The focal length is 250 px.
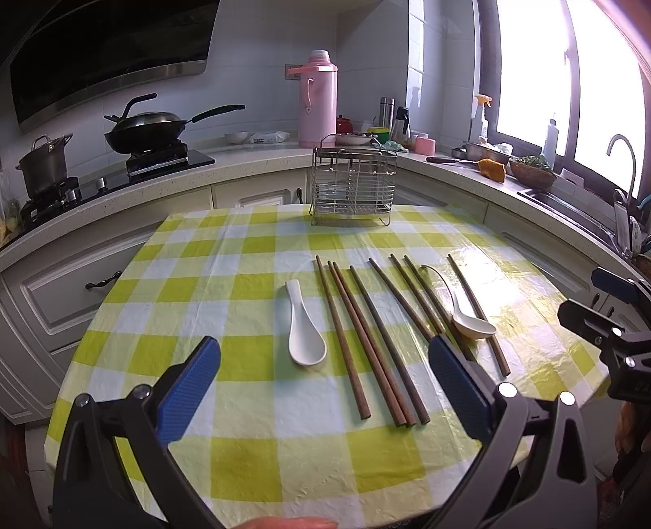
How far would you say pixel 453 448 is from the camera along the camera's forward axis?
0.155 metres

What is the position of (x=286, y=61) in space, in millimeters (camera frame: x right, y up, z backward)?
(-194, 1053, -950)

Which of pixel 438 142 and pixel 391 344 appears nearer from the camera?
pixel 391 344

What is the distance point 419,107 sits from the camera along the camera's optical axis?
0.942 meters

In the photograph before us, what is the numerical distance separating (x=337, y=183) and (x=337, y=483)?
1.445 feet

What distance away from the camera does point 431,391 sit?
8.15 inches

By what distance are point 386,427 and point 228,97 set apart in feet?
4.222

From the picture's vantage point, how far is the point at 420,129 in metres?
1.013

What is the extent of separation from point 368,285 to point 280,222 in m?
0.248

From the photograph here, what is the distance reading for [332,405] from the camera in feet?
0.651

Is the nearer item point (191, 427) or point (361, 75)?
point (191, 427)

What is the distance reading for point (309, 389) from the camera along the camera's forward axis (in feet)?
0.694

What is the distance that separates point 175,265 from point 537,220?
793mm

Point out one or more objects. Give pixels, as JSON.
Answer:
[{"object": "window", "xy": [569, 73]}]

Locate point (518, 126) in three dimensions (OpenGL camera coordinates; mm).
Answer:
(1019, 743, -863)

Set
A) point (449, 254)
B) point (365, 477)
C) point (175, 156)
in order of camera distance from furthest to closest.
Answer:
point (175, 156)
point (449, 254)
point (365, 477)

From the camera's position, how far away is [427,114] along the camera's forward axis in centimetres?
99.5

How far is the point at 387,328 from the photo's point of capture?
0.277 m
